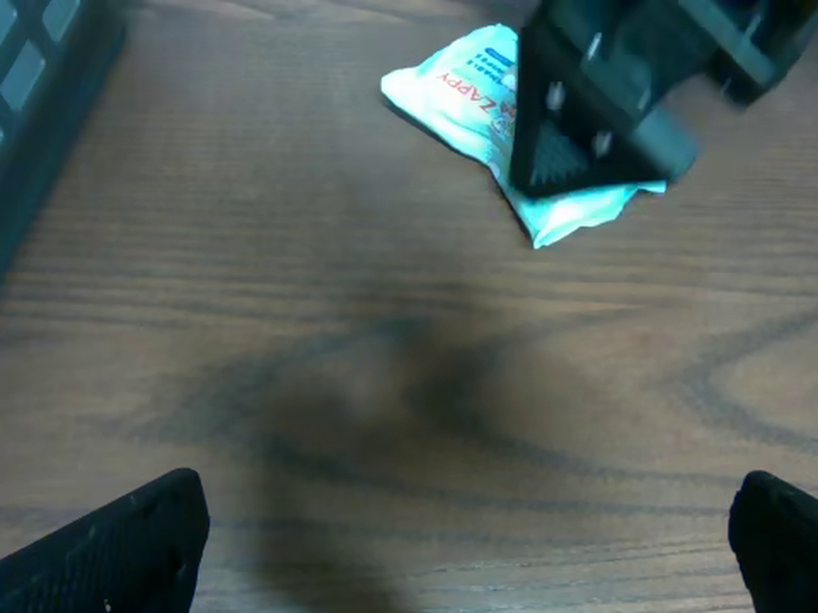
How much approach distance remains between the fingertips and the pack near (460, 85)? 0.205 m
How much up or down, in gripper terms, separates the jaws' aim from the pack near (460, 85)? up 0.052 m
